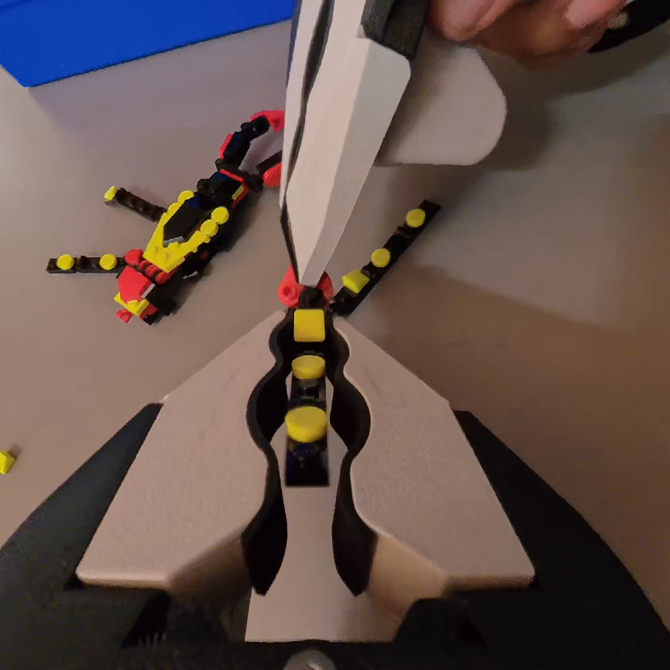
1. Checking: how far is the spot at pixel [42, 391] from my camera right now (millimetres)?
About 222 millimetres from the camera.
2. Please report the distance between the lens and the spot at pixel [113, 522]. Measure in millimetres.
Maybe 68 millimetres.
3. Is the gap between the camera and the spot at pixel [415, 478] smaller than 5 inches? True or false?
True.
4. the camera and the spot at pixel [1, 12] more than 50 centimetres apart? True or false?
False.
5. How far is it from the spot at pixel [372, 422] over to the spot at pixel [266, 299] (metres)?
approx 0.134 metres
